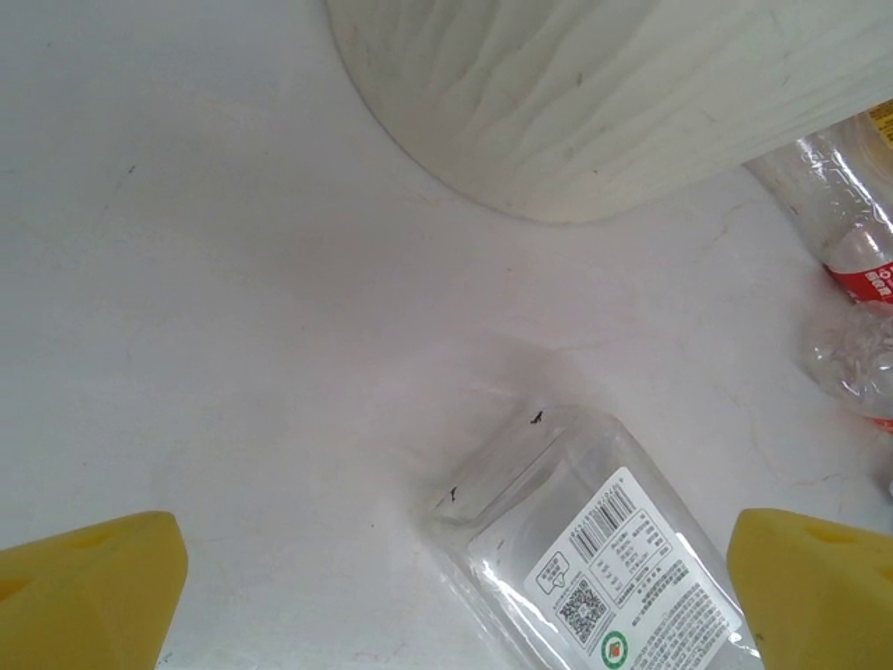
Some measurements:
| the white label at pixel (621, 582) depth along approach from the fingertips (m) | 0.08 |
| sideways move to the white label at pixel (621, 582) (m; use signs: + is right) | 0.06 |
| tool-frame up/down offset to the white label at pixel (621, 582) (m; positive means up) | -0.10 |
